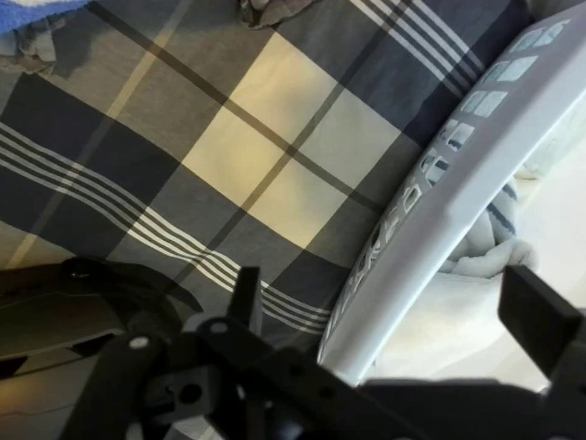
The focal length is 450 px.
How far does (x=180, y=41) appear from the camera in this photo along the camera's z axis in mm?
412

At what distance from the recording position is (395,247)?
283 mm

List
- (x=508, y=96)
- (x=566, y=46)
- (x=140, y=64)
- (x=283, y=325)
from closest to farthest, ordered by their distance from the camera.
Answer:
(x=566, y=46) < (x=508, y=96) < (x=140, y=64) < (x=283, y=325)

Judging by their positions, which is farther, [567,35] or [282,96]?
[282,96]

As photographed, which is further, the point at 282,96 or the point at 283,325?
the point at 283,325

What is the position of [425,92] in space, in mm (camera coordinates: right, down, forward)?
(130, -125, 438)

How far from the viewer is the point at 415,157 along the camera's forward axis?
0.466 metres

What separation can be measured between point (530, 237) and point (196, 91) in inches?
15.91

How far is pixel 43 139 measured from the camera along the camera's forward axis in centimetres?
43.9

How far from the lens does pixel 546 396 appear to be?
7.9 centimetres

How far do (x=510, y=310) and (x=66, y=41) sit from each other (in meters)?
0.417

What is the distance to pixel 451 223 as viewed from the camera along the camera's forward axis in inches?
9.76

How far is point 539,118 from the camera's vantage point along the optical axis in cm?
22.8

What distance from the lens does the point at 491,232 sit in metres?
0.467

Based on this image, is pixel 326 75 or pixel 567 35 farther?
pixel 326 75

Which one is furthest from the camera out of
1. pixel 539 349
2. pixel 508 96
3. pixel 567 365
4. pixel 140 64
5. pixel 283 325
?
pixel 283 325

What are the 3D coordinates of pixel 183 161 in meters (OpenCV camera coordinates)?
(-0.111, -0.060, 0.456)

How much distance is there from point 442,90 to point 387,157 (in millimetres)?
84

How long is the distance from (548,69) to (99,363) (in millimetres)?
245

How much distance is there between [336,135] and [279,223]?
4.32 inches

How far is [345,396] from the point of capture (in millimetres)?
83

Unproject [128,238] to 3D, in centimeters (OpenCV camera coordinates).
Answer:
(-17.9, 2.0, 49.0)

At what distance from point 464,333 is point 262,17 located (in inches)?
15.65
